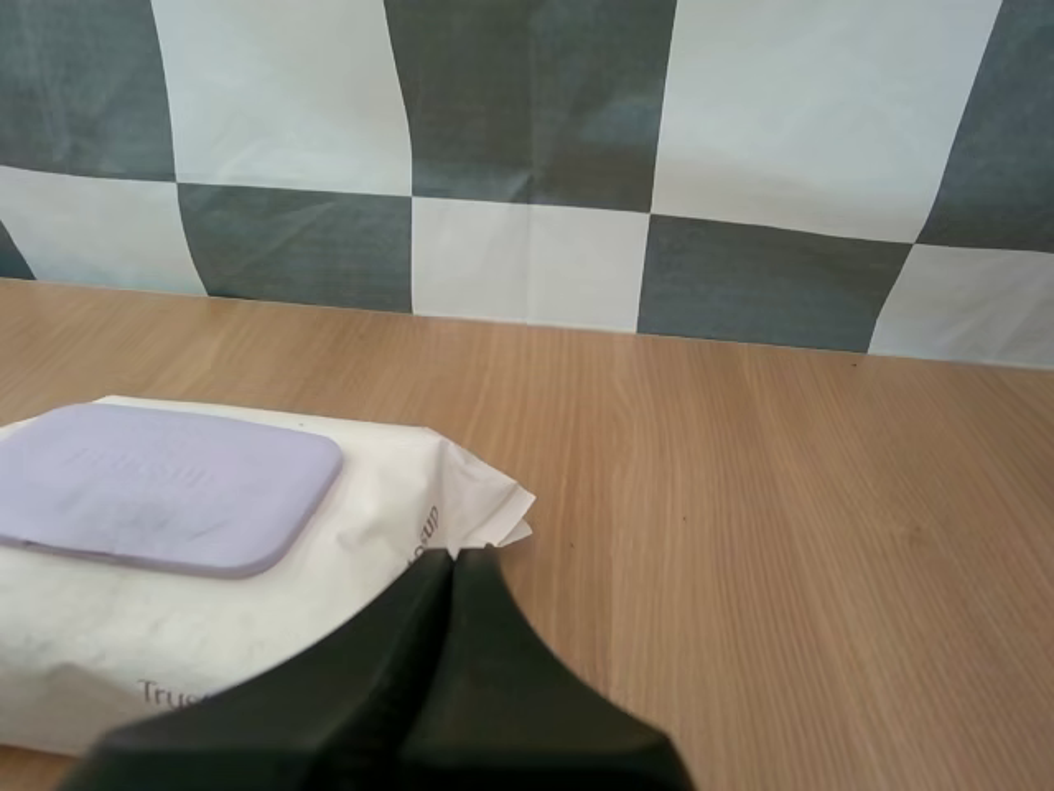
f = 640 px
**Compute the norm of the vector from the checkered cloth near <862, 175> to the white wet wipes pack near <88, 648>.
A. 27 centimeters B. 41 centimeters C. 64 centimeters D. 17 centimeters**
B

